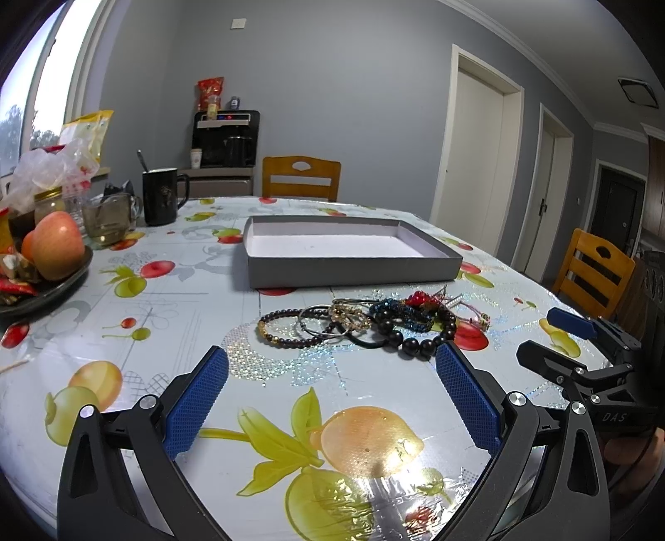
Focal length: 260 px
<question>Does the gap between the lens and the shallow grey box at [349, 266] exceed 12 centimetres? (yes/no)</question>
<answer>yes</answer>
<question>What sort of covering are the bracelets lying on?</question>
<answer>A white tablecloth with fruit prints</answer>
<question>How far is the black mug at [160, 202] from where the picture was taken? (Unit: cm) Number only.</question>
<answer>41.8</answer>
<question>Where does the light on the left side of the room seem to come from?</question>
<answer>Daylight through a window</answer>
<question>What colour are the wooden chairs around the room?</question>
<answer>The chairs are an orange-brown wood colour.</answer>
